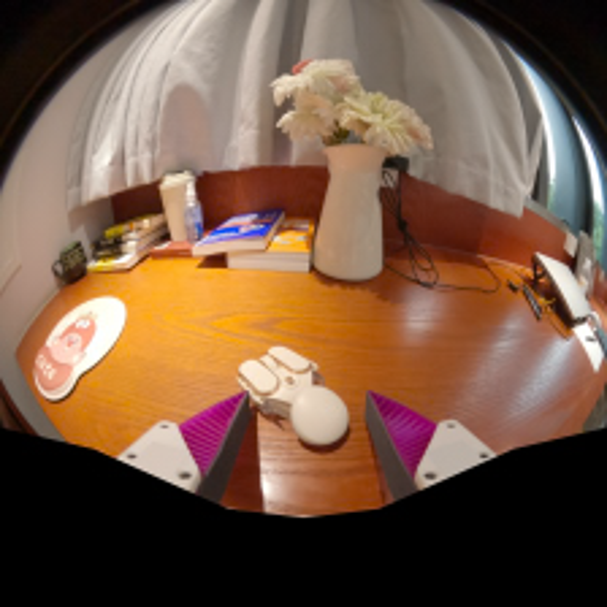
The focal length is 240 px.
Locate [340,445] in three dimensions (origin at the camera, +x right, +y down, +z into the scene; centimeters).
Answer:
(2.9, 11.7, 16.7)

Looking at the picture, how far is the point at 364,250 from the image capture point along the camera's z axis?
0.364m

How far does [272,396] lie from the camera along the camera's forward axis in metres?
0.173

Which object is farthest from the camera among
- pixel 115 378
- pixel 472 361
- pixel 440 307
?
pixel 440 307

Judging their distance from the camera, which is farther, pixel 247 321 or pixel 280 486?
pixel 247 321

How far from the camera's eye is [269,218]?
0.493 metres

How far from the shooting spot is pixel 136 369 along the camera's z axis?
0.714 feet

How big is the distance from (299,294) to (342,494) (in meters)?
0.276

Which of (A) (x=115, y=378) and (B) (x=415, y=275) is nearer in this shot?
(A) (x=115, y=378)

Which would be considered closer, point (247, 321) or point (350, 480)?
point (350, 480)

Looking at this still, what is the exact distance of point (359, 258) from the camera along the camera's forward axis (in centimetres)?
36.8

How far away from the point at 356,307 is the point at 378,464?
218 millimetres

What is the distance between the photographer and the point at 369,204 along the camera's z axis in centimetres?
33.5

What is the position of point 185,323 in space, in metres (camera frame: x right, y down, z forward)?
(-0.160, 0.028, 0.292)

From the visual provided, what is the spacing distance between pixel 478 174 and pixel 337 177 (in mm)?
307

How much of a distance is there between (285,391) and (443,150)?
48.4cm

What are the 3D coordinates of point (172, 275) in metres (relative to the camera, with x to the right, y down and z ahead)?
(-0.255, -0.054, 0.406)

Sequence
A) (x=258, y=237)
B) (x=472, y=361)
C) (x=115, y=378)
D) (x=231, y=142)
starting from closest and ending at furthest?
(x=115, y=378)
(x=472, y=361)
(x=258, y=237)
(x=231, y=142)

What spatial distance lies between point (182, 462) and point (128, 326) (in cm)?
30.0

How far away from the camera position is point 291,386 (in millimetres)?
183

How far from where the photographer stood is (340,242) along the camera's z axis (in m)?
0.363

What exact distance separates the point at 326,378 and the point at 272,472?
0.110 m

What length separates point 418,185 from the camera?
18.67 inches
